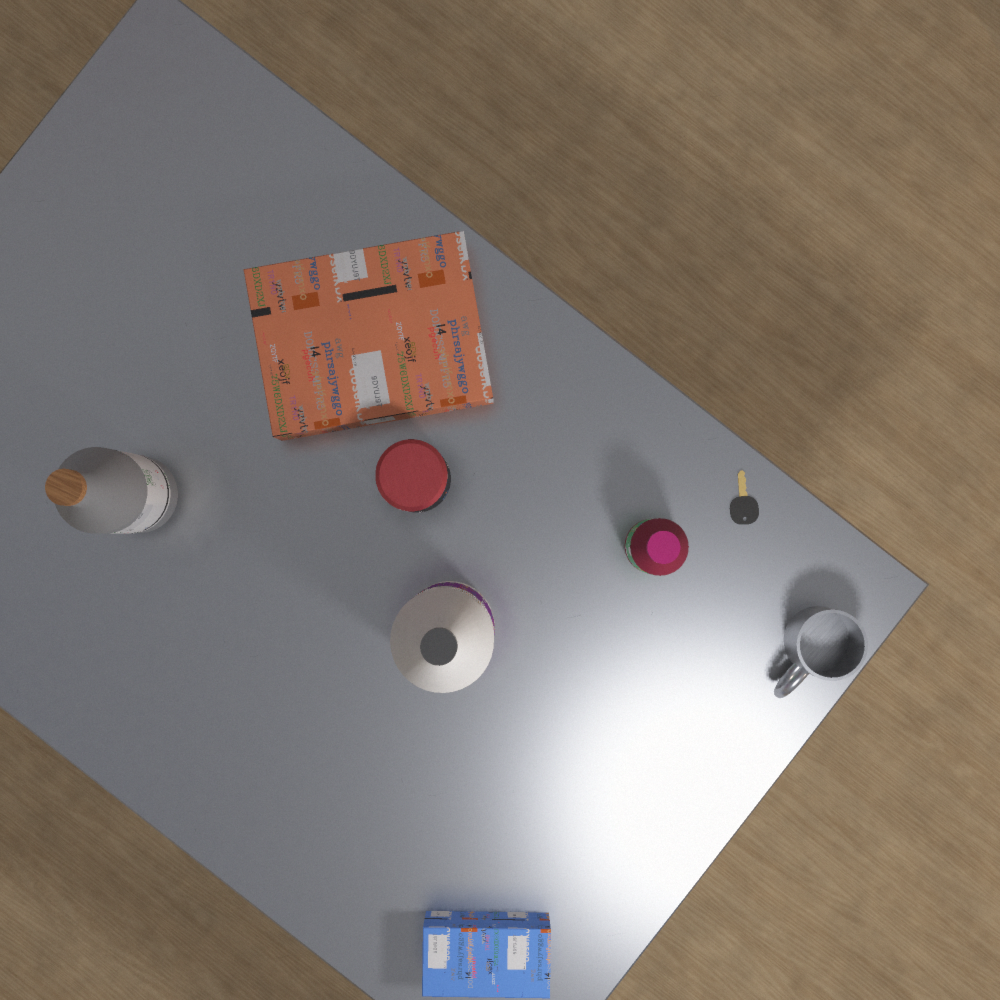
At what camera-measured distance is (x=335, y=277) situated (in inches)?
65.65

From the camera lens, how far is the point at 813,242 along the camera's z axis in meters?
2.44

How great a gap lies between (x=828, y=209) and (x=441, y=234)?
93.8 cm

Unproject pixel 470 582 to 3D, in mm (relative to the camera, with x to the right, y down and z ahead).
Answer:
(-29, 81, 1736)

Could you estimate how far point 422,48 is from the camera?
2447 millimetres

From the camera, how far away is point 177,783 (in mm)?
1733

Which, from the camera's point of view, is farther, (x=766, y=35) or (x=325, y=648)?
(x=766, y=35)

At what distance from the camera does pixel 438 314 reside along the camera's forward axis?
1667 mm

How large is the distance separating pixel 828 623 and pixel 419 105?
1.07 metres

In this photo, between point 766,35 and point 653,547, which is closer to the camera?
point 653,547

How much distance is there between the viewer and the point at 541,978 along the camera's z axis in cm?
165.6

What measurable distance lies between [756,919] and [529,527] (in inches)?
36.94

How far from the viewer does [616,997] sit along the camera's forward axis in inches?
95.51

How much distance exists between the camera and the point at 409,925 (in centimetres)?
173.0

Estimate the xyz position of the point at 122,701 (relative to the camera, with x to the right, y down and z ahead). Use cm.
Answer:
(-36.9, 19.7, 173.4)

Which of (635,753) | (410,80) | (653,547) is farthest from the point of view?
(410,80)

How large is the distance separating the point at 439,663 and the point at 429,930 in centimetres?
35.8
